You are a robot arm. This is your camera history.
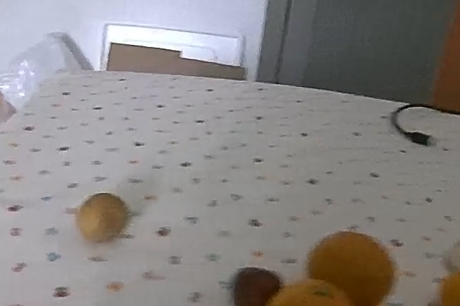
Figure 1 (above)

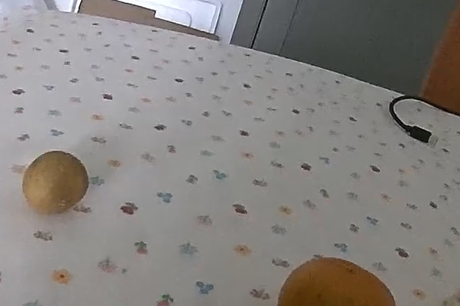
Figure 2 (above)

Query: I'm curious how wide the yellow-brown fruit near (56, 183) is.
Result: About 2.8 centimeters, judging by the image.
